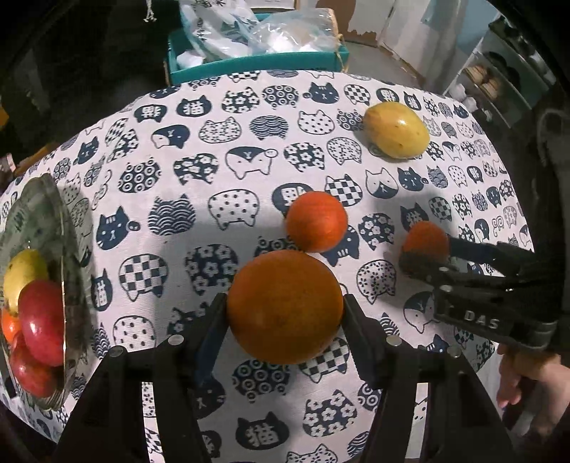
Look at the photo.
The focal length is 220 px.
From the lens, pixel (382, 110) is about 17.6cm away.
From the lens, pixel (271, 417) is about 12.0cm away.
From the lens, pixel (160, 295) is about 13.1cm away.
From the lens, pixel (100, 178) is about 15.3cm away.
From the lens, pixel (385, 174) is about 21.1cm away.
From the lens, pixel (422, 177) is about 21.9cm away.
